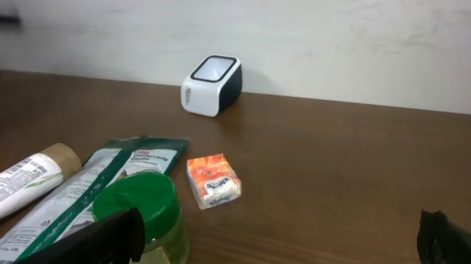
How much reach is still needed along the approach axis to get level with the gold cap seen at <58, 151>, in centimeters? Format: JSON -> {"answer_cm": 23.7}
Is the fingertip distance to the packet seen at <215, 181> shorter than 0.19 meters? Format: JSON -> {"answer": false}
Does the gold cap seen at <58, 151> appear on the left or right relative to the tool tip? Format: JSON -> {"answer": "left"}
